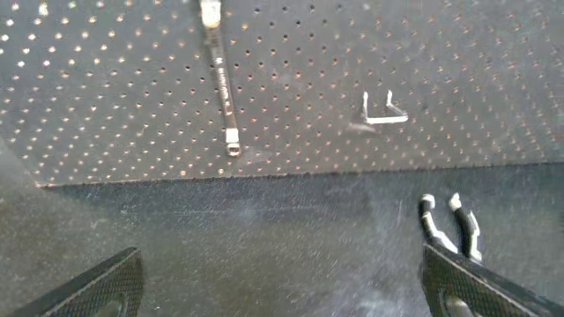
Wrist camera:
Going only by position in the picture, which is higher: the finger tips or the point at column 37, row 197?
The point at column 37, row 197
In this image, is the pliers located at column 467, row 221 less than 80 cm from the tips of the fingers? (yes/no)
Yes
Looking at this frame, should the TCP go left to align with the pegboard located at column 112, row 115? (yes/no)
Yes
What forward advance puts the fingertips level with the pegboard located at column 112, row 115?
23.3 cm
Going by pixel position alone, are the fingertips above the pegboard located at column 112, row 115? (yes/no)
No
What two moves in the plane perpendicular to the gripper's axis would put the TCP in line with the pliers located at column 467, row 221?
Right: 21.3 cm and down: 14.1 cm
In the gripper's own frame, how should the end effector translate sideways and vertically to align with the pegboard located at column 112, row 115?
Left: 20.5 cm and down: 2.7 cm
